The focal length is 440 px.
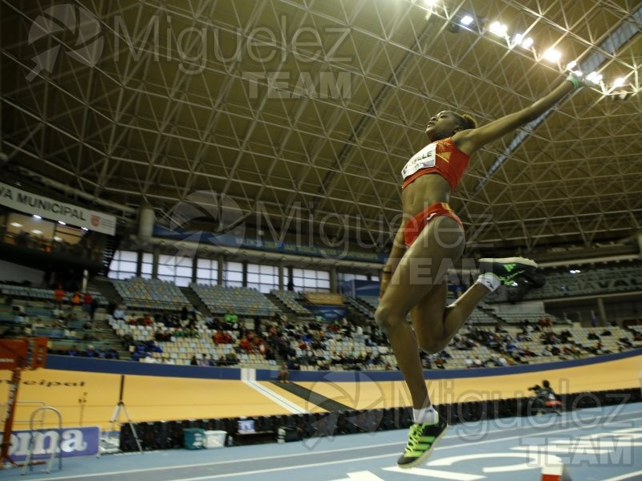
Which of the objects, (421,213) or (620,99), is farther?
(620,99)

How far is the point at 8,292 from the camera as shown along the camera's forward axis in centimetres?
1737

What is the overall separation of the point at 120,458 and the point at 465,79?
2301 centimetres

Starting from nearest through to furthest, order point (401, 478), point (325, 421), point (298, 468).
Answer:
point (401, 478), point (298, 468), point (325, 421)

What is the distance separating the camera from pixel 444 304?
2826 mm

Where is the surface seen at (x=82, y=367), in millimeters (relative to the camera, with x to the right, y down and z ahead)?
(-7558, 4033, 14267)

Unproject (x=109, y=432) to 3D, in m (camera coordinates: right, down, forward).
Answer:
(-4.27, 3.89, 9.09)

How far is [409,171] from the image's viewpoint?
116 inches

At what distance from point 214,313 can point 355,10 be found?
1576 cm

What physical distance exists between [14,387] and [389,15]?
20.0 meters

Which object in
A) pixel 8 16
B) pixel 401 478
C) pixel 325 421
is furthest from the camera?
pixel 8 16

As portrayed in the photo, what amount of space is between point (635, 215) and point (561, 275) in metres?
7.62

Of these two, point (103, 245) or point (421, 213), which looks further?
point (103, 245)

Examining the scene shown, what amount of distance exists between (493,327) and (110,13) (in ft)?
92.6

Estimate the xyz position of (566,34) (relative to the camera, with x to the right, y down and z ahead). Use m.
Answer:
(10.85, -9.14, 19.23)

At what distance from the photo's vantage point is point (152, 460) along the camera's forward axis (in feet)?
25.7

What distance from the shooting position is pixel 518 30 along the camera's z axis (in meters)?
21.7

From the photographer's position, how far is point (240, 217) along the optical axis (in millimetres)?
28582

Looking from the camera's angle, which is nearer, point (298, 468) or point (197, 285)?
point (298, 468)

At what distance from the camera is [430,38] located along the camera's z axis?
69.8 feet

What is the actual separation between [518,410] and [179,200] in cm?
2052

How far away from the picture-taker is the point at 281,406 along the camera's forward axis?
13873mm

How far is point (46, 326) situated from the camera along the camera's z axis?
50.8 feet
